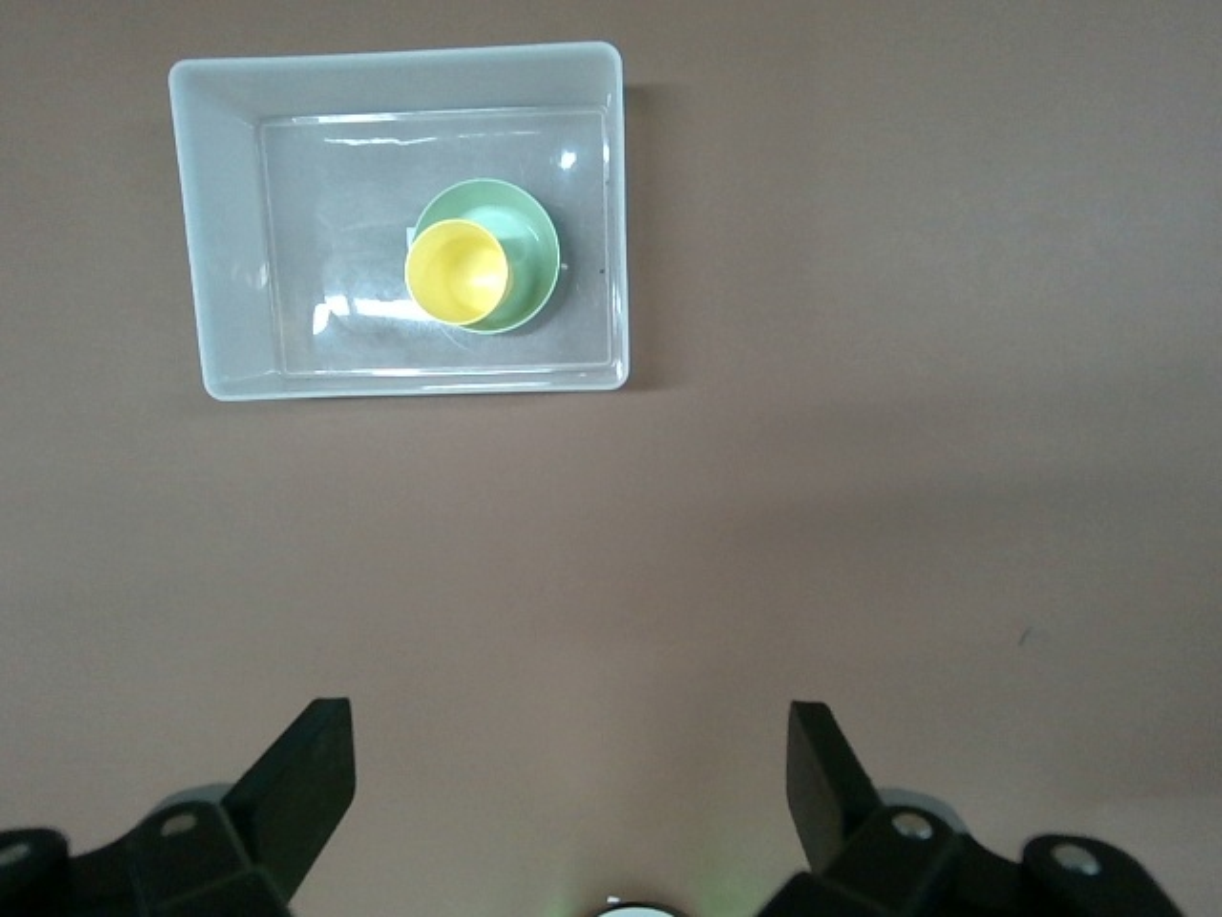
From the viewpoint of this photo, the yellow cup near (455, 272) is 568 millimeters away.
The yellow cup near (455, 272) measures 76 millimeters across.
